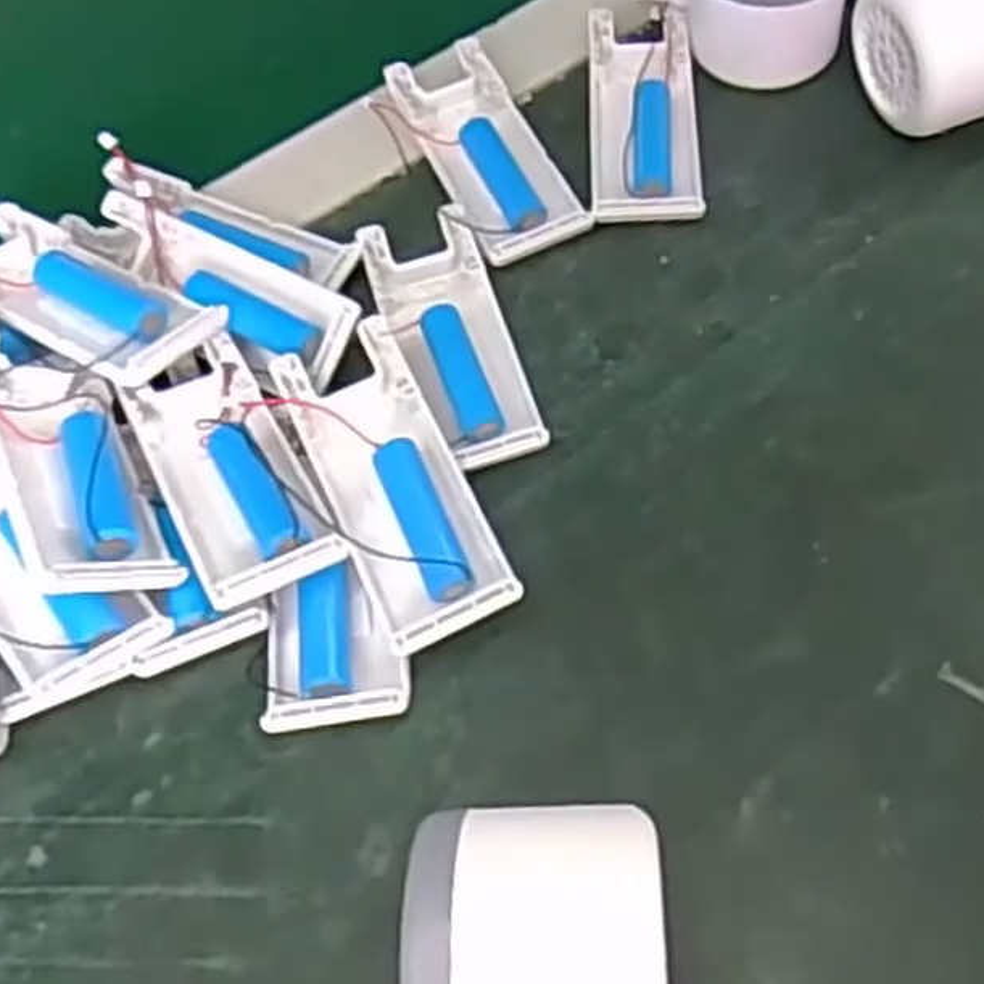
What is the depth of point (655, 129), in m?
0.446
